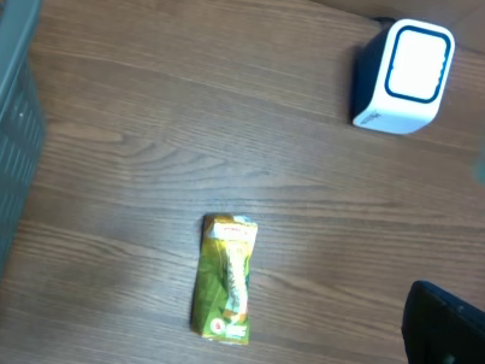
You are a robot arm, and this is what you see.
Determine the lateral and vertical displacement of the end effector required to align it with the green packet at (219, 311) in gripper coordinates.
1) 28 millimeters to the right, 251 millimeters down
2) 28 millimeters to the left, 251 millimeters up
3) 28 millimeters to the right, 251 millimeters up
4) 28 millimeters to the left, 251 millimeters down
1)
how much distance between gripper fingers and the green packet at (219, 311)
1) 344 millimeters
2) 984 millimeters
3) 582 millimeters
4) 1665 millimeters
1)
